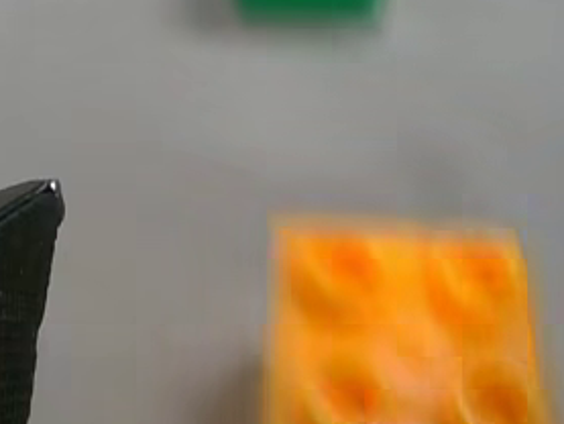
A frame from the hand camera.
Pixel <314, 233> has a depth from the camera of 0.098 meters.
Pixel <282, 17> has a depth from the camera of 0.161 meters.
Pixel <290, 288> has a depth from the camera of 0.093 meters.
